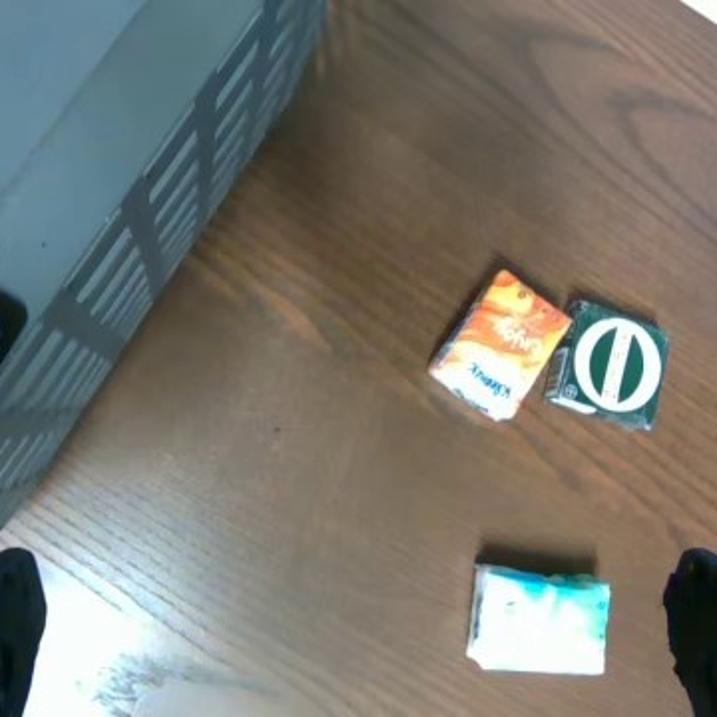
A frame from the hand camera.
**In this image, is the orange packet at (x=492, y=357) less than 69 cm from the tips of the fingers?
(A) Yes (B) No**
A

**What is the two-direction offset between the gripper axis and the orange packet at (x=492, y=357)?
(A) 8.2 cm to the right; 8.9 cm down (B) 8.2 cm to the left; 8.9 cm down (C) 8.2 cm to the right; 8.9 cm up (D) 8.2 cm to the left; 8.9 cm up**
A

